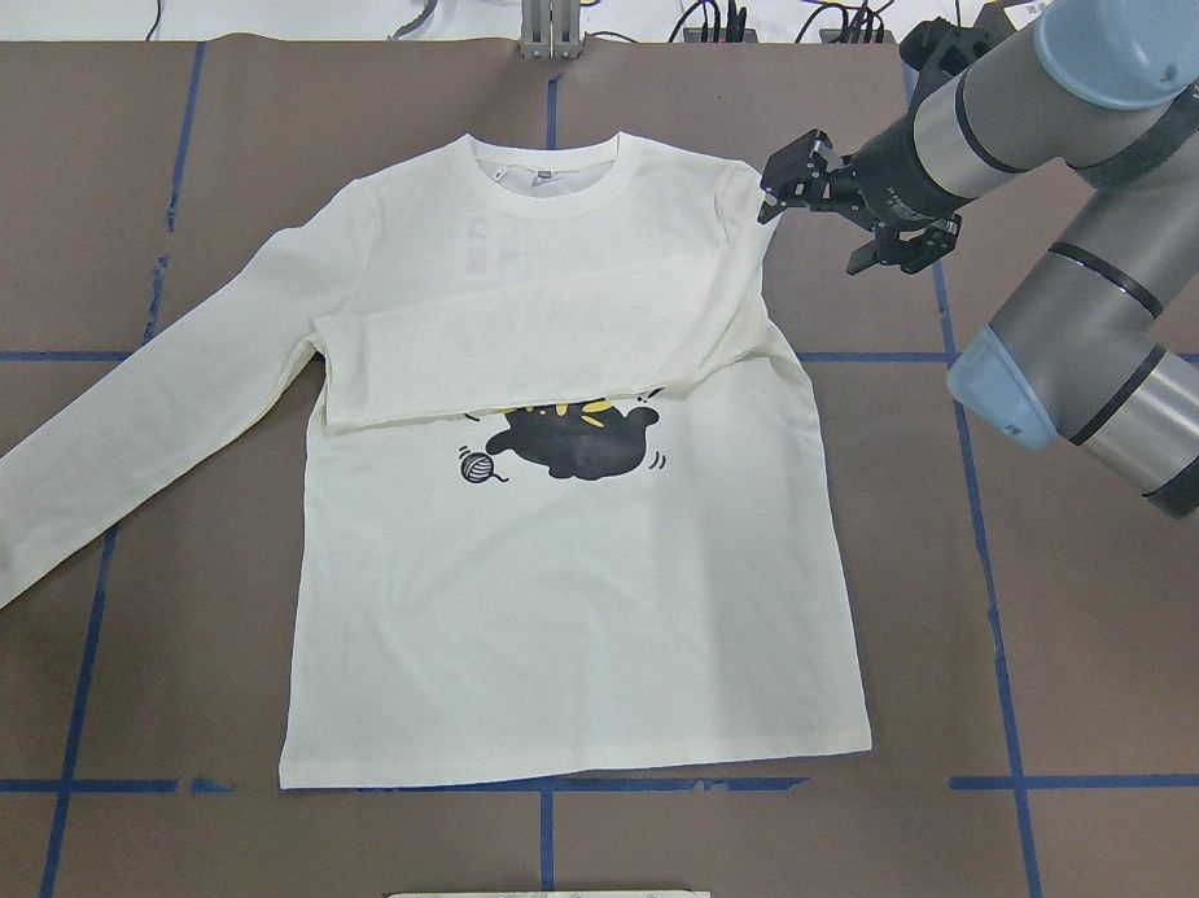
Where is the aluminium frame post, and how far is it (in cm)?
(550, 29), 99.2 cm
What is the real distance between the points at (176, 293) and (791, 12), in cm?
86.1
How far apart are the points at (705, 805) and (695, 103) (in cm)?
74.3
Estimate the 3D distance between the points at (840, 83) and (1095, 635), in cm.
64.6
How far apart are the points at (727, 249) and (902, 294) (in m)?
0.186
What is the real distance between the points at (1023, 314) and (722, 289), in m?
0.382
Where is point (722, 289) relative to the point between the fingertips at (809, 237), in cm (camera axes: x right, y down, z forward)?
-5.1, 1.7, 13.6
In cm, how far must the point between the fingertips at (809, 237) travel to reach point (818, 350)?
16.3
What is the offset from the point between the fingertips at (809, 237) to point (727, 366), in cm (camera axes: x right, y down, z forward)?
-4.7, 9.4, 12.9
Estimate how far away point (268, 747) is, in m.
0.763
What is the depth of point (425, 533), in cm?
83.2
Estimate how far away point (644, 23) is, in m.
1.199
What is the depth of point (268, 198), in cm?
96.6
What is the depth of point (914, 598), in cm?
82.0
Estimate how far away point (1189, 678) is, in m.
0.792
